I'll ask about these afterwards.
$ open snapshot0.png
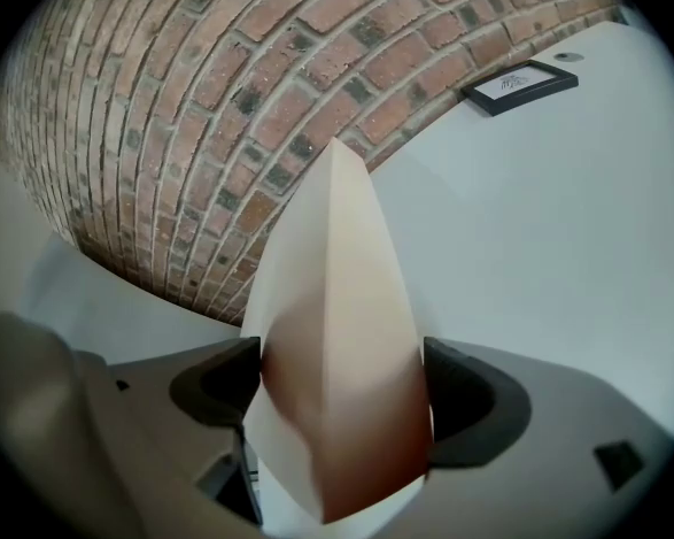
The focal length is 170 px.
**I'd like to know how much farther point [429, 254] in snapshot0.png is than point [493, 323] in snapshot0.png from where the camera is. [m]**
0.060

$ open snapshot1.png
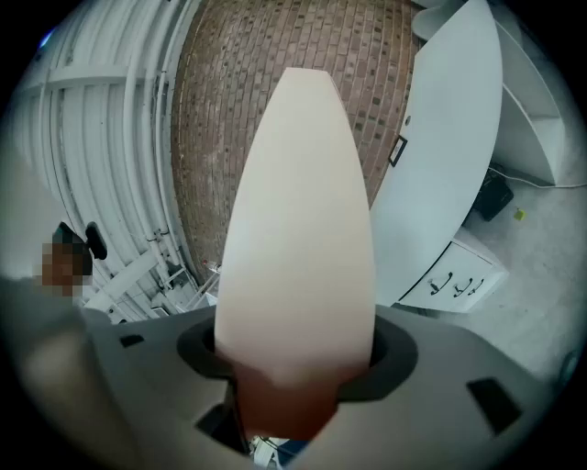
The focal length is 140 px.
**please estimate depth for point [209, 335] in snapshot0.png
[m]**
0.493

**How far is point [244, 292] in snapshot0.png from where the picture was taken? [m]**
0.544

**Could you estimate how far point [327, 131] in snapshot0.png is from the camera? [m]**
0.227

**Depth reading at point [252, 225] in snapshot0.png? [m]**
0.351

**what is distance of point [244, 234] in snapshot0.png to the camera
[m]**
0.364

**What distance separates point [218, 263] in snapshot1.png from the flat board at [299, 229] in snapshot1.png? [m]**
1.782

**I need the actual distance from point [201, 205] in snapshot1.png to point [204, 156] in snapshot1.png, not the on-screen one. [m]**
0.461

